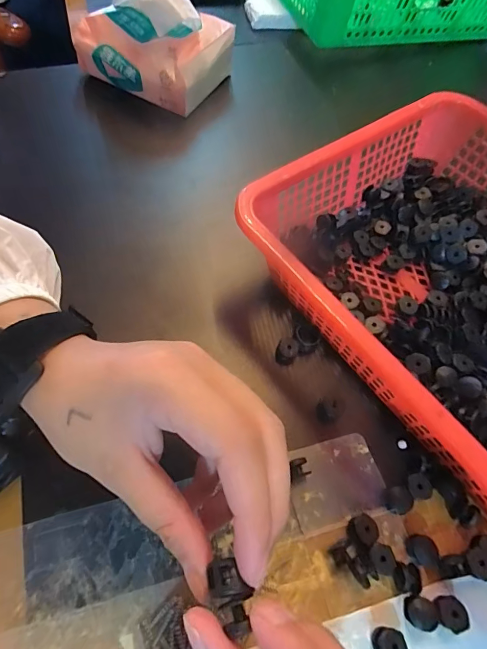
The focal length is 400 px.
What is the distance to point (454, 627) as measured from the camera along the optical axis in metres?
0.219

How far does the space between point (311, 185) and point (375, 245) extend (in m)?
0.077

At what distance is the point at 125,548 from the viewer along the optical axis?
217mm

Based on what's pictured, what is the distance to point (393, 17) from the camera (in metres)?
0.432

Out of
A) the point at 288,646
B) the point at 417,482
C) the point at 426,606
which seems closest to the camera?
the point at 288,646

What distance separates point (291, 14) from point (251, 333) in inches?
16.03

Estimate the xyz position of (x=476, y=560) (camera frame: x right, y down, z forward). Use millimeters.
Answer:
(114, 117, 235)

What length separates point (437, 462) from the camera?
256 mm

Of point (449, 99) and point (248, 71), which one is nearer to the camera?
point (449, 99)

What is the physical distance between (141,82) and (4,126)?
0.212 metres

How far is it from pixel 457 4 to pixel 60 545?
2.073ft

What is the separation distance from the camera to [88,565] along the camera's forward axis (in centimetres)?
21.1

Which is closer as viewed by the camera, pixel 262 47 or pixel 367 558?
pixel 367 558

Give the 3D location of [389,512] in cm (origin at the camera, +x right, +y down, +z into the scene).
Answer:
(7.7, 10.0, 24.6)

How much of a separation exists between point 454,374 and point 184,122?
14.48 inches

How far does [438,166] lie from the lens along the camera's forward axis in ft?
1.109

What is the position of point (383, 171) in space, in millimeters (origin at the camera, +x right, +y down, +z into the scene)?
(107, -126, 319)

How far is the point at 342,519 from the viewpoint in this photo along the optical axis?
0.788 ft

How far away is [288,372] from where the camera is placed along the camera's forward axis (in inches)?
11.69

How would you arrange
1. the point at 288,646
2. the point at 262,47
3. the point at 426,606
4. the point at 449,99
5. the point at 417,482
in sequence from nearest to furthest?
the point at 288,646 < the point at 426,606 < the point at 417,482 < the point at 449,99 < the point at 262,47

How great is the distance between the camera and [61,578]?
0.207 metres

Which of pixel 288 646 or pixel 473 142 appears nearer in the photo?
pixel 288 646

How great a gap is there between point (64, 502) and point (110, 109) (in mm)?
414
